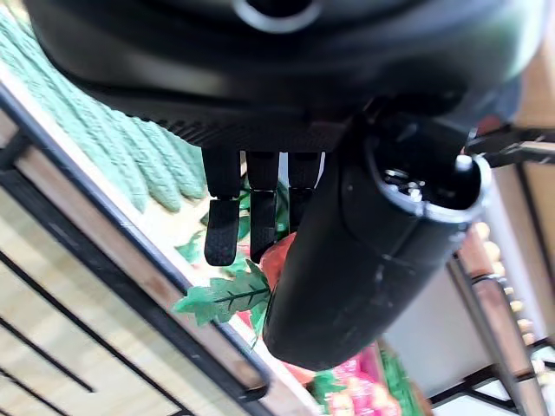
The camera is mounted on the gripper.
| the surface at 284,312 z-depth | 7.8 centimeters |
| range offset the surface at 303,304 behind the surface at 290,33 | 3.3 centimeters |
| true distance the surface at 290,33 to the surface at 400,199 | 3.3 centimeters |
